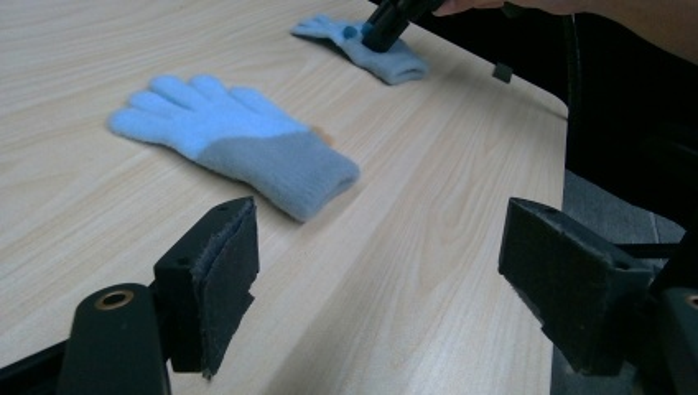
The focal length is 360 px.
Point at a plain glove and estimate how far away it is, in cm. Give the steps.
Location: (239, 137)
Edges: (141, 90), (346, 188)
Size in pixels = sqrt((346 - 141)^2 + (188 - 90)^2) = 227 px
Real size: about 13.5 cm
Depth = focal length * real size / size in pixels = 360 * 13.5 / 227 = 21.4 cm
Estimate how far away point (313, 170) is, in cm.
18.8
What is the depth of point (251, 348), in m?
0.136
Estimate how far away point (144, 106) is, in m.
0.202
